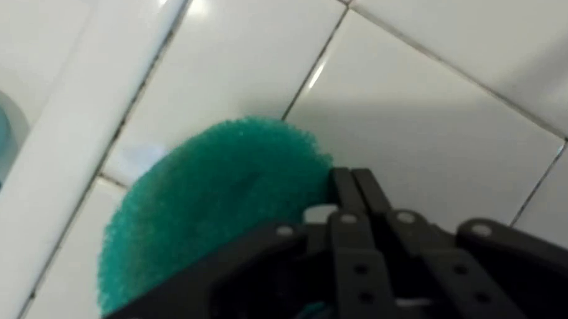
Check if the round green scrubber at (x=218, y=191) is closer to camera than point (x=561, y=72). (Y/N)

Y

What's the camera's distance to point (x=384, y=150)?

19.5 centimeters

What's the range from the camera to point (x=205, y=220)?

16.5 centimeters

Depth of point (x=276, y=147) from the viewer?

17.1 centimeters

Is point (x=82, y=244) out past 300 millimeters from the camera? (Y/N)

N

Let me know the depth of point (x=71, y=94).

18.6 centimeters

